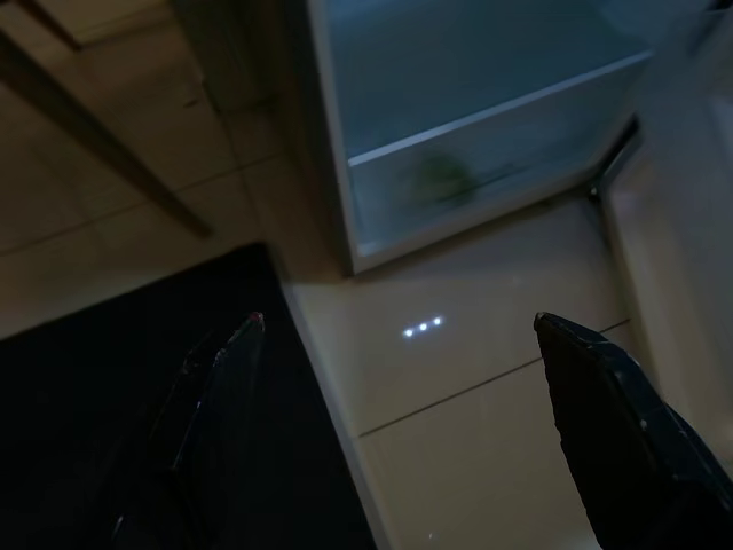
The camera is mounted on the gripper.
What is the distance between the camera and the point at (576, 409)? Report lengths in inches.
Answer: 3.7 in
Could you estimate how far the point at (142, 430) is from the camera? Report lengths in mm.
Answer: 68 mm
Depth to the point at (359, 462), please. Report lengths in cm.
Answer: 67.8 cm
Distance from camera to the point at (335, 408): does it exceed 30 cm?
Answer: Yes
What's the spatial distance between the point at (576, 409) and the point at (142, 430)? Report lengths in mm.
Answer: 79 mm
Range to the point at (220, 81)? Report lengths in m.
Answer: 0.868 m
